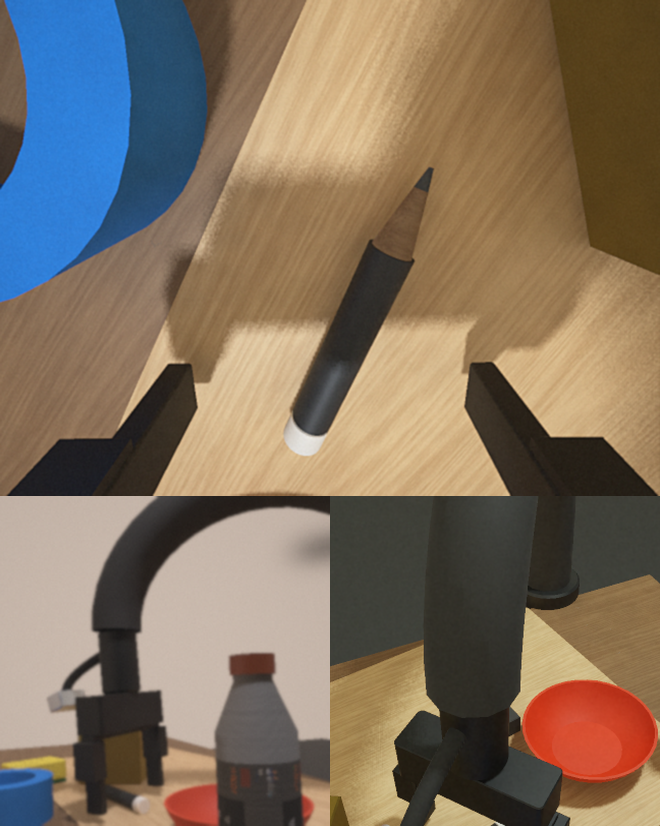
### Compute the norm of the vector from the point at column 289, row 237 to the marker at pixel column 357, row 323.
0.040 meters.

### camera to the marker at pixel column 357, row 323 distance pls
0.118 meters.

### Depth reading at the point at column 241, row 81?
0.109 meters.

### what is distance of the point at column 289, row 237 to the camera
0.125 meters.

